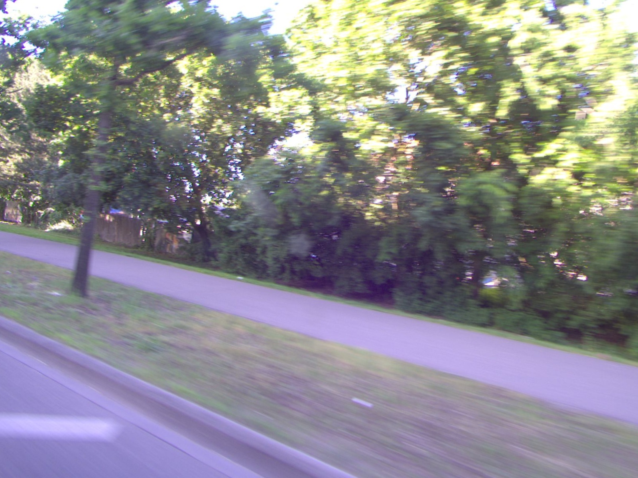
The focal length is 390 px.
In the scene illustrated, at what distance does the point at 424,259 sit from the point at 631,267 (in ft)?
19.2

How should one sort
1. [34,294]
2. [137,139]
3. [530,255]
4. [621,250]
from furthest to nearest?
[137,139] > [530,255] > [621,250] > [34,294]

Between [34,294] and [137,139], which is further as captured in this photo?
[137,139]

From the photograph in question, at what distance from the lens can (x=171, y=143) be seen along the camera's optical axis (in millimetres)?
15513

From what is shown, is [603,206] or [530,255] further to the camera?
[530,255]

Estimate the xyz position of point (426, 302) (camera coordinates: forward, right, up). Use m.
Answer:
(12.77, 3.58, -2.04)

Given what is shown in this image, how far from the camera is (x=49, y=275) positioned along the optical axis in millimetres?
8799

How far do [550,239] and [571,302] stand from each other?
5.55ft

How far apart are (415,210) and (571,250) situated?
4.24 metres

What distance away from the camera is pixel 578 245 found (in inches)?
352

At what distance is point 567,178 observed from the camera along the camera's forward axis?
879 centimetres

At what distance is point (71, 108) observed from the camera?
15.1 m

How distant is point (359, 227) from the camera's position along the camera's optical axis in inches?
487

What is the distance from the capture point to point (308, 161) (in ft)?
38.8

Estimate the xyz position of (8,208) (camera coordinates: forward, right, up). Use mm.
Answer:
(37412, -27676, 2546)

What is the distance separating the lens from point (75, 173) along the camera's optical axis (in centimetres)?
1712

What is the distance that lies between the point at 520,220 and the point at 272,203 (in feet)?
24.3

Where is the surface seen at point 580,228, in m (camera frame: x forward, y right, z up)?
(8.55, 5.94, 0.24)

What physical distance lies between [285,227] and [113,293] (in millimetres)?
5803

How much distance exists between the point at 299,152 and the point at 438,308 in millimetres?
6278

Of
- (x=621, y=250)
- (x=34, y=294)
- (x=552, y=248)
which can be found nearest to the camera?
(x=34, y=294)

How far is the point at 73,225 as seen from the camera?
3116cm

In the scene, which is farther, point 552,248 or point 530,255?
point 530,255
